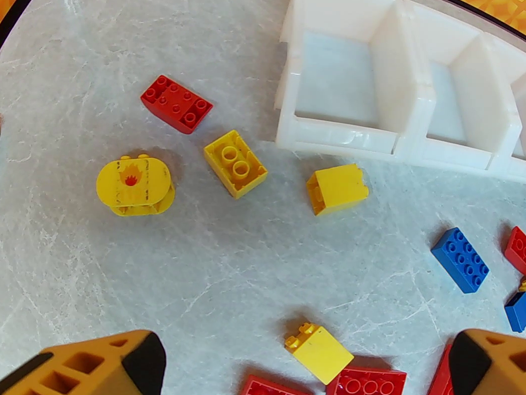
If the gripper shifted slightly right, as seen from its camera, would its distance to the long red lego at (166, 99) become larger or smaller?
Larger.
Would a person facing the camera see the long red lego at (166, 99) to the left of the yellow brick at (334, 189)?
No.
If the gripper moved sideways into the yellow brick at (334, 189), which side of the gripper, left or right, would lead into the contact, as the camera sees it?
Right.
